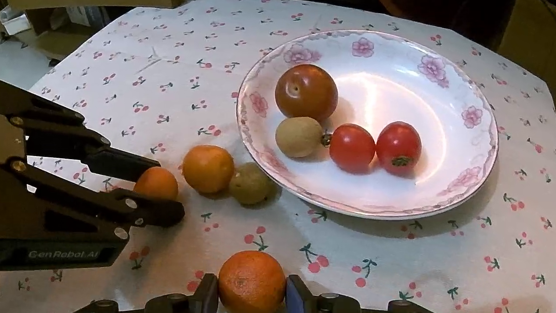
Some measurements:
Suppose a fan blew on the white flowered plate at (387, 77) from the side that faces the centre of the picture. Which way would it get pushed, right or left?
right
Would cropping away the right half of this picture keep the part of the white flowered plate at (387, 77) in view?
no
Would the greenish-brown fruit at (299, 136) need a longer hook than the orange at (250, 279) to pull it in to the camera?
yes
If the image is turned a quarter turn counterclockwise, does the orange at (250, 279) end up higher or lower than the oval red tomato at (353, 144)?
lower
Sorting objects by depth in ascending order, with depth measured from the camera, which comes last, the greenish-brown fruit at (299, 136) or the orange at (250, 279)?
the greenish-brown fruit
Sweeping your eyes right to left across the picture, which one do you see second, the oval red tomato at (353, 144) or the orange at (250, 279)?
the orange
